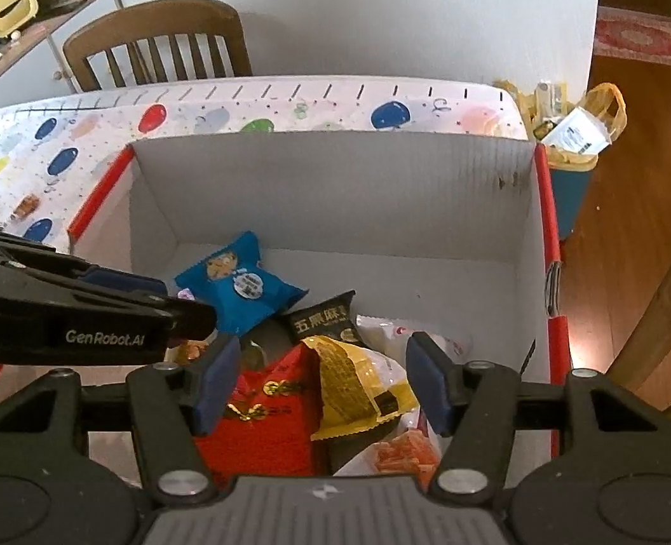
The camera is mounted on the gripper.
The spot at (31, 170) is at a depth of 19.8 inches.
Measured from the camera, the spot at (587, 251) is 46.6 inches away.
Seen from the camera, the spot at (388, 292) lies at a depth of 12.5 inches.
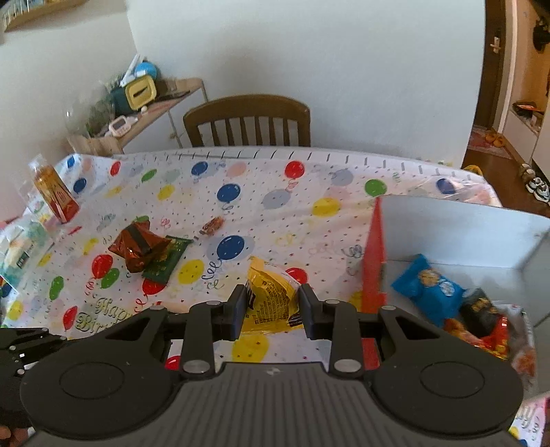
The spot at (158, 271) is at a depth of 13.1 inches.
Measured from the camera, the spot at (298, 78) is 37.0 inches away.
Seen from the camera, the spot at (372, 145) lies at a depth of 42.3 inches.
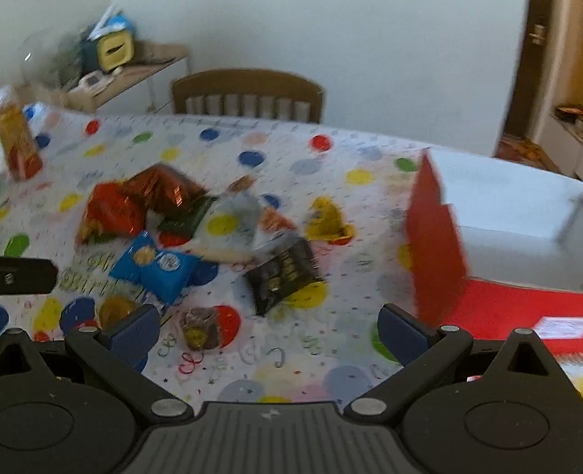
The spot at (225, 379) is at a depth of 10.2 inches.
Measured from the camera, the spot at (517, 217) is 15.4 inches away.
Seen from the camera, the spot at (422, 391) lies at a depth of 2.5 inches.
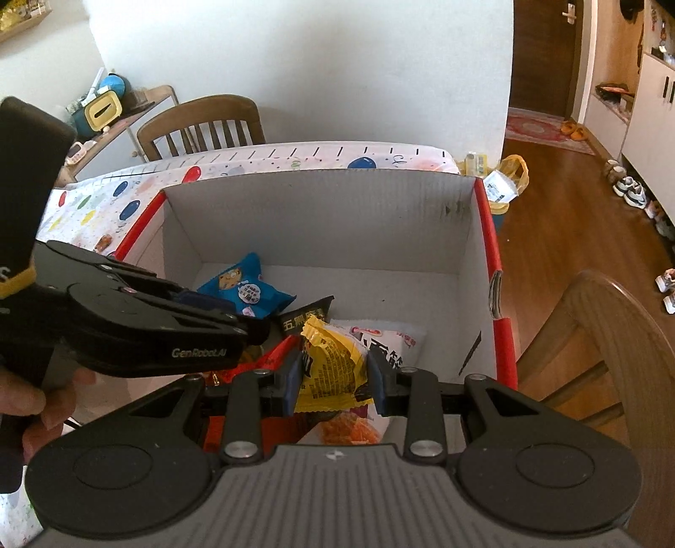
The spot at (434, 218) is at a depth of 9.0 inches.
Measured from the camera, the spot at (265, 466) is 2.0 inches away.
Seen from the camera, the spot at (359, 184) lies at a depth of 8.7 inches.
